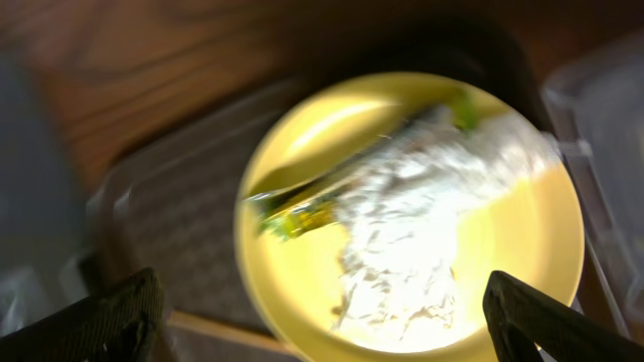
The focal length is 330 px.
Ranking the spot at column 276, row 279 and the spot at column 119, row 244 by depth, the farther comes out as the spot at column 119, row 244.
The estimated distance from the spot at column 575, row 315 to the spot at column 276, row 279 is 176 millimeters.
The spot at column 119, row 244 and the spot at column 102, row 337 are 213 millimeters apart.
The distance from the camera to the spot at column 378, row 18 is 193 millimeters.
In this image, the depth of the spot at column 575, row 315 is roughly 68 millimeters.
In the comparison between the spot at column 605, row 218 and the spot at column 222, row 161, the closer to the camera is the spot at column 605, row 218.
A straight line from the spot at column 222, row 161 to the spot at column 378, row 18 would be 136 millimeters long.
